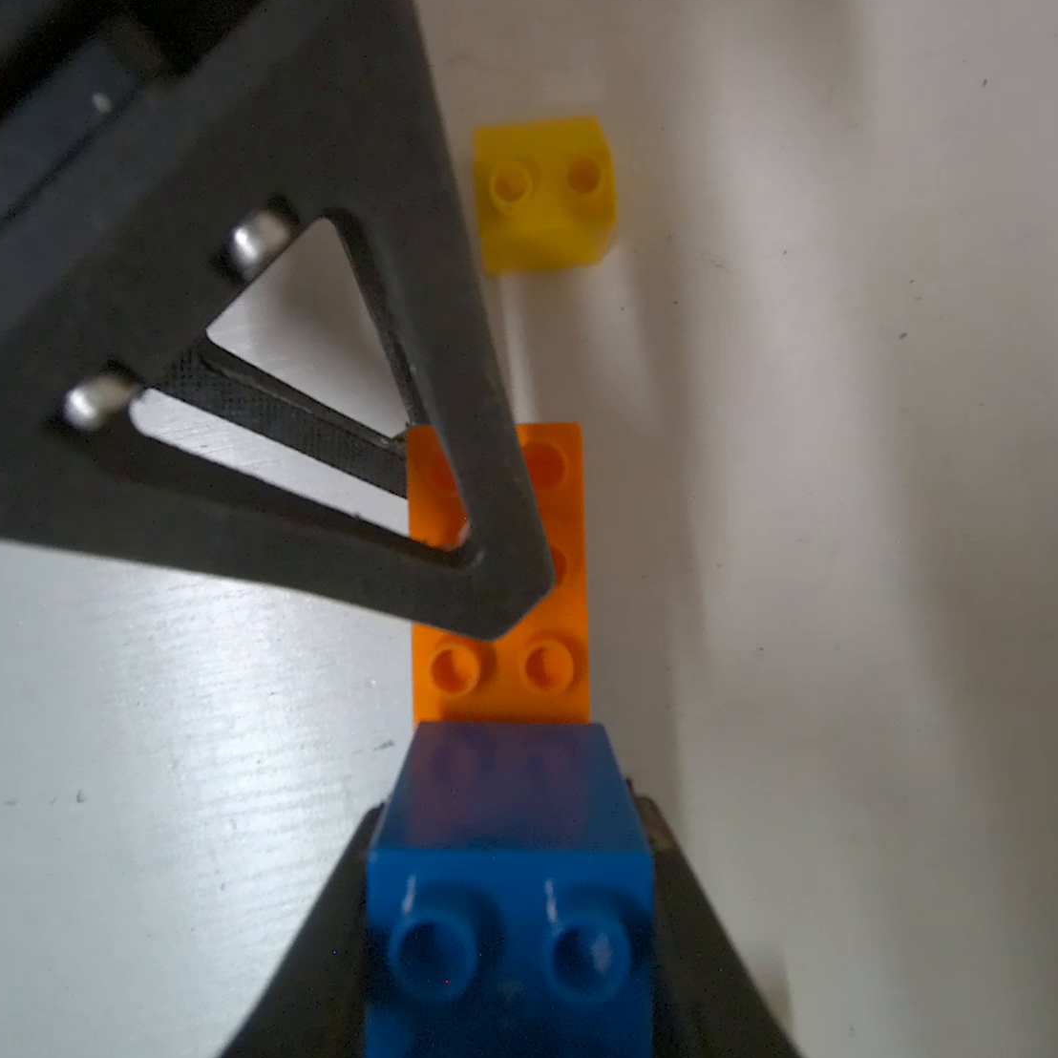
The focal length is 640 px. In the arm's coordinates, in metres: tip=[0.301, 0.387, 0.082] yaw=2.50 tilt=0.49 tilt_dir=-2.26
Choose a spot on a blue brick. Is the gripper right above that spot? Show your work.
Blue brick: at (506, 840)
Where the gripper would land: (490, 849)
Gap right in the image ≈ 0.001 m
Gap up in the image ≈ 0.012 m
Image right, in the arm's axes = (cos(yaw), sin(yaw)) = (cos(2.50), sin(2.50)) = (-0.801, 0.598)
Image up, in the arm's axes = (-sin(yaw), cos(yaw)) = (-0.598, -0.801)
Move = gap right × image right + gap up × image up = 0.001 × (-0.801, 0.598) + 0.012 × (-0.598, -0.801) = (-0.008, -0.009) m
Target = tip + move = (0.301, 0.387) + (-0.008, -0.009) = (0.293, 0.378) m
Length of the move = √((-0.008)² + (-0.009)²) = 0.012 m
Lined up (within 0.02 m)? 0.012 < 0.02, so yes
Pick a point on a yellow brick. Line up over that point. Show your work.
Yellow brick: at (548, 196)
Where the gripper would land: (490, 849)
Gap right in the image ≈ 0.014 m
Gap up in the image ≈ 0.114 m
Image right, in the arm's axes = (cos(yaw), sin(yaw)) = (cos(2.50), sin(2.50)) = (-0.801, 0.598)
Image up, in the arm's axes = (-sin(yaw), cos(yaw)) = (-0.598, -0.801)
Move = gap right × image right + gap up × image up = 0.014 × (-0.801, 0.598) + 0.114 × (-0.598, -0.801) = (-0.079, -0.083) m
Target = tip + move = (0.301, 0.387) + (-0.079, -0.083) = (0.222, 0.304) m
Length of the move = √((-0.079)² + (-0.083)²) = 0.115 m
Lined up before the move (within 0.02 m)? 0.115 ≥ 0.02, so no
